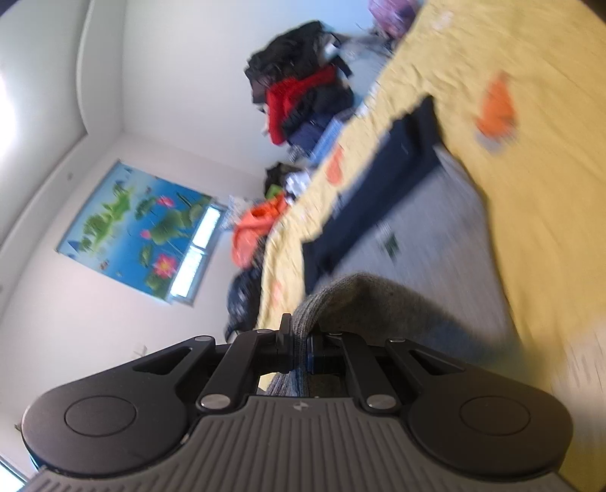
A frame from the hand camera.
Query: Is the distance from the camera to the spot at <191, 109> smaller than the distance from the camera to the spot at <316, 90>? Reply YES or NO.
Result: NO
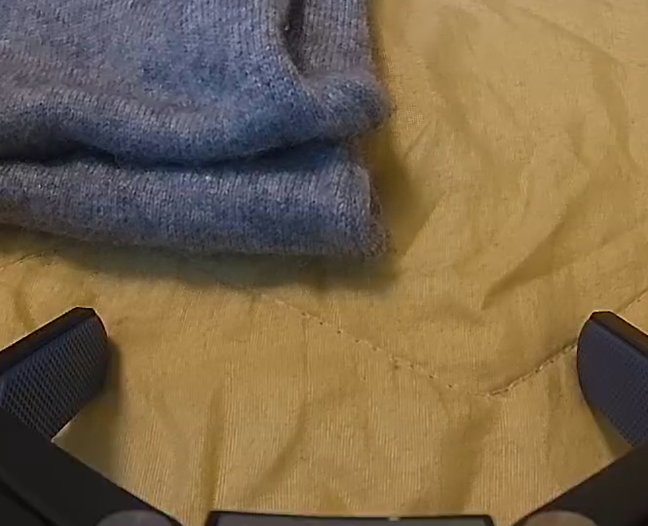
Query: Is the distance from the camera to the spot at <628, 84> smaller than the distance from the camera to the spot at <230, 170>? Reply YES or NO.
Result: NO
